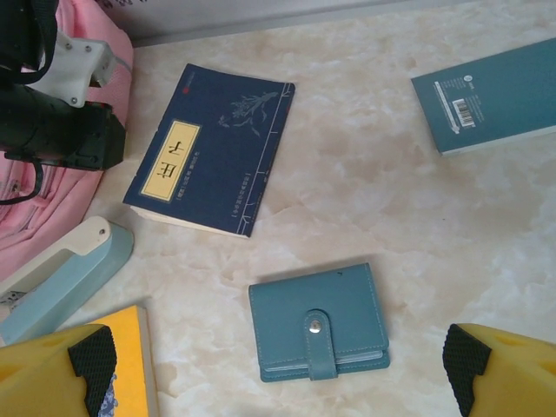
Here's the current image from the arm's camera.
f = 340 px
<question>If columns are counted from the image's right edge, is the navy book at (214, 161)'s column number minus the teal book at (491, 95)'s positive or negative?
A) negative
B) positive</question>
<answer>B)</answer>
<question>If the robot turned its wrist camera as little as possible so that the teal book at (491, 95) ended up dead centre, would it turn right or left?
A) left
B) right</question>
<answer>B)</answer>
